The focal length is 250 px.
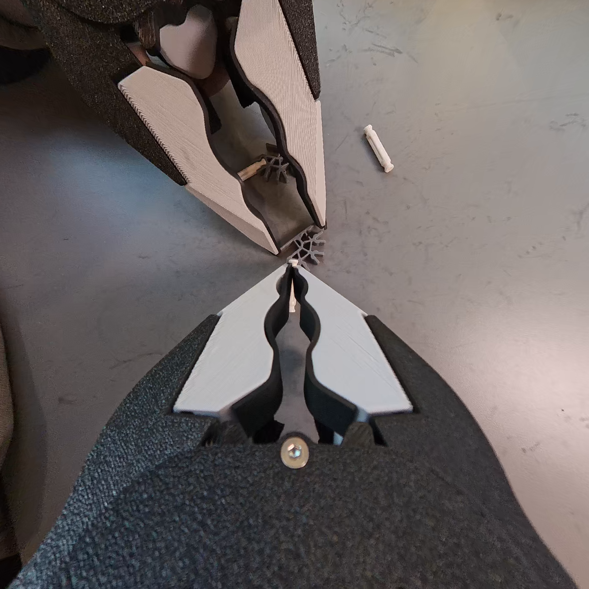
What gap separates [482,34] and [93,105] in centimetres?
25.0

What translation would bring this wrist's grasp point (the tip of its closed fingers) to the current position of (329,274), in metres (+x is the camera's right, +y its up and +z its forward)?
(0.023, -0.001, 0.010)

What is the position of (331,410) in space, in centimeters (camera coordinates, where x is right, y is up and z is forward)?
(1.0, -3.3, 7.0)

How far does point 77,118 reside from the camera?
17.8cm

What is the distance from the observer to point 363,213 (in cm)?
16.5

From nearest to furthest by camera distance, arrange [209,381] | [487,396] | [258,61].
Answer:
[209,381] → [258,61] → [487,396]

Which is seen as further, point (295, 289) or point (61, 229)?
point (61, 229)

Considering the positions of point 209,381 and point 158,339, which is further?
point 158,339

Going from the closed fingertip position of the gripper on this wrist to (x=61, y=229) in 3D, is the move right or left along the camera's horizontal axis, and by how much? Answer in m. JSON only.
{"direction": "left", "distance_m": 0.160}

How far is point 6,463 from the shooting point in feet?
0.513

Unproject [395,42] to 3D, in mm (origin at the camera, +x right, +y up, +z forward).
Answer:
(72, 180, 176)

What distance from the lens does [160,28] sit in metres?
0.098

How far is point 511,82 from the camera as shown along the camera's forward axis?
170 millimetres

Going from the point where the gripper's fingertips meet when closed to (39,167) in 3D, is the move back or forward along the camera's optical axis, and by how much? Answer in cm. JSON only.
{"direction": "forward", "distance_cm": 2.2}

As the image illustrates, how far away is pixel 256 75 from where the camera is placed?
104 millimetres

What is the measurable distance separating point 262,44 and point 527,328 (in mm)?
208

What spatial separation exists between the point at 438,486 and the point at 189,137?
0.143 metres

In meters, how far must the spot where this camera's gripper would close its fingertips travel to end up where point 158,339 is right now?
0.099

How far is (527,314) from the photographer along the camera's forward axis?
15.5 cm

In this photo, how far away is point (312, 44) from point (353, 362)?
5.12 inches

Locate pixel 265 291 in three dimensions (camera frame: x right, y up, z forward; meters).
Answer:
(-0.013, 0.001, 0.111)

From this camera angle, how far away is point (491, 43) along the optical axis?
0.174m

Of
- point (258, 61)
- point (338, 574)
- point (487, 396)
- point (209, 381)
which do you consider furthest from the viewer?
point (487, 396)

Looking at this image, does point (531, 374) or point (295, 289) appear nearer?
point (295, 289)

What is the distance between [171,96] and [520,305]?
0.218 m

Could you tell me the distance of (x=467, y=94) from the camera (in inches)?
6.72

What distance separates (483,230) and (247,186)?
159 mm
